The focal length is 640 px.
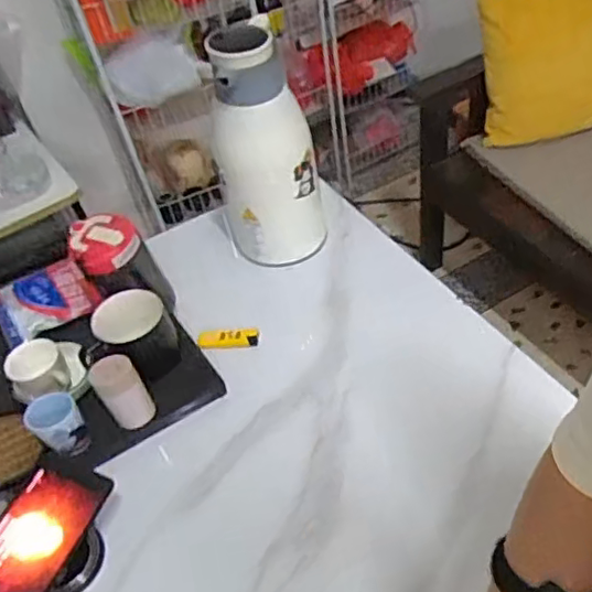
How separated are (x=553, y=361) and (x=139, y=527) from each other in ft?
4.432

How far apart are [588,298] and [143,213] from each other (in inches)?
50.17

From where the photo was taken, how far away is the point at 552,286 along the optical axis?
1773mm

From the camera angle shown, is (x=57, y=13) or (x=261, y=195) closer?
(x=261, y=195)

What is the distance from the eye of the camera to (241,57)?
0.828m

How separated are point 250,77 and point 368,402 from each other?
43.9 centimetres

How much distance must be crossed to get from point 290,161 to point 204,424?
0.379 metres

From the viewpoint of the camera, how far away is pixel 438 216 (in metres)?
1.854

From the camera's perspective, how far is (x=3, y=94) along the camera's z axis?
1646 mm

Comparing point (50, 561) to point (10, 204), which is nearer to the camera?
point (50, 561)

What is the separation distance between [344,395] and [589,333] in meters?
1.184

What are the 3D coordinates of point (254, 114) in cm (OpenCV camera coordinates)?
(-4.7, -22.9, 86.7)

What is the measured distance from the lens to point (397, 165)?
101.48 inches

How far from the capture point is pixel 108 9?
1469mm

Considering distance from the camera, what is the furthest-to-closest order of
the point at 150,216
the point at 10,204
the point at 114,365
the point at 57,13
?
1. the point at 150,216
2. the point at 57,13
3. the point at 10,204
4. the point at 114,365

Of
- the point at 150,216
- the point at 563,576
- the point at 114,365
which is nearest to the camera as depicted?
the point at 563,576

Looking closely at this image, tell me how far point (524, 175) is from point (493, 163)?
0.090m

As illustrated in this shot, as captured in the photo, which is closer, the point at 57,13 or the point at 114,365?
the point at 114,365

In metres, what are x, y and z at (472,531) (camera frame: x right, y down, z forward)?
(0.199, 0.266, 0.673)

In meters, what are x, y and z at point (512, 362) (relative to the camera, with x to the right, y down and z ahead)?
(0.292, 0.088, 0.821)

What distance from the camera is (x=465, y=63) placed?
2716mm

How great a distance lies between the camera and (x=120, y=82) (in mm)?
1643

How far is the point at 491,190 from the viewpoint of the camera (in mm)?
1718
